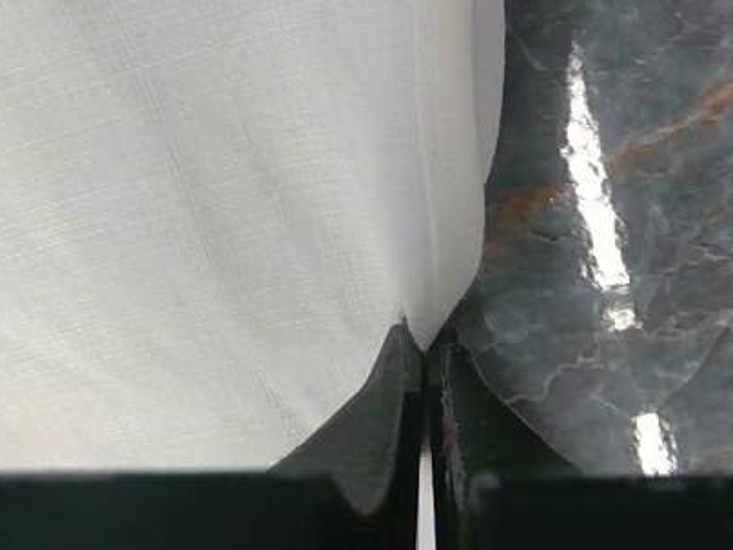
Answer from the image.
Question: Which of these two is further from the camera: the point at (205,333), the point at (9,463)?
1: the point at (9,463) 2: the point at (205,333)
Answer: 1

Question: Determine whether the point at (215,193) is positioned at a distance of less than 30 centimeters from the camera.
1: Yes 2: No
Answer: 1

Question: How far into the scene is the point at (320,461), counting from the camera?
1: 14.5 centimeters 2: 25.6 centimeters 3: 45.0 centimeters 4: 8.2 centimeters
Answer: 4

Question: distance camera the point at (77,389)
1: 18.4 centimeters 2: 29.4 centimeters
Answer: 1

